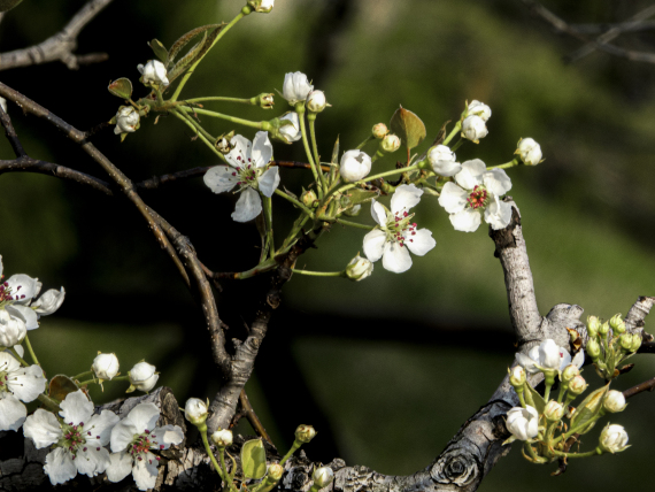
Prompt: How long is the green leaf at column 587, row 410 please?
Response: 1.8cm.

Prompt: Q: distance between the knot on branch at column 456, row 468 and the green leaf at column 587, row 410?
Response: 4.1cm.

